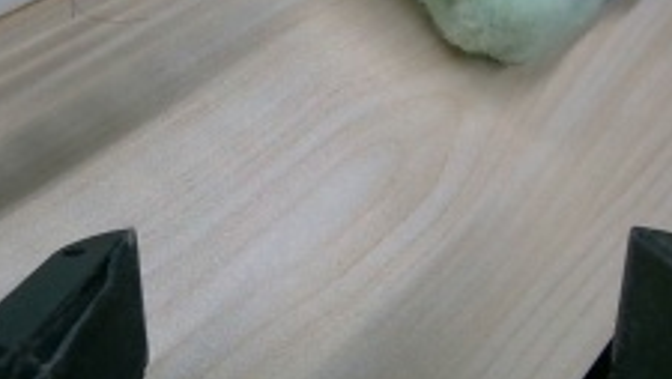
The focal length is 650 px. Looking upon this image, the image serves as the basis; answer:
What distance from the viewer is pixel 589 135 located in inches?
6.51

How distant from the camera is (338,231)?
0.14m

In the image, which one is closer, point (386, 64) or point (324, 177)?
point (324, 177)

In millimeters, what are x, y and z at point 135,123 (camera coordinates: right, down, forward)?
(-44, -14, 142)

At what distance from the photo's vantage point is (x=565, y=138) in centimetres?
16.3

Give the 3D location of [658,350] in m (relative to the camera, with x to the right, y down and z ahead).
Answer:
(0.042, 0.021, 0.082)

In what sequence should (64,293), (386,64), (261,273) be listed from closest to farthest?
(64,293)
(261,273)
(386,64)

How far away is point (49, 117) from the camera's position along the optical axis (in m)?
0.14

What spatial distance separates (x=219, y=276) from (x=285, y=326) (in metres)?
0.02

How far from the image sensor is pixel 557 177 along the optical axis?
156 millimetres

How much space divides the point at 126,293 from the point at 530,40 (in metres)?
0.12

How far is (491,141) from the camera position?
6.23 inches

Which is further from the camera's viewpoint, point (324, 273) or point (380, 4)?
point (380, 4)

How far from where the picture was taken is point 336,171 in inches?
5.72

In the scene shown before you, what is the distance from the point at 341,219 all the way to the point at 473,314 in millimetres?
34

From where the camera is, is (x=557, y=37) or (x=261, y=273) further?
(x=557, y=37)

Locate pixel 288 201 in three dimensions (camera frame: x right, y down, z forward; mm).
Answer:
(-10, 3, 139)

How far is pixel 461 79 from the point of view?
0.17 meters

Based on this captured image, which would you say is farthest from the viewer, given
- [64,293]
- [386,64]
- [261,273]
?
[386,64]

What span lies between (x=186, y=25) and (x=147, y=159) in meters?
0.04

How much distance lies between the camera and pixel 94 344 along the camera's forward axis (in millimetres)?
77

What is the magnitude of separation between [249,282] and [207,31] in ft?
0.22

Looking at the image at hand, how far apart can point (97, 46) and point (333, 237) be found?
0.234 ft
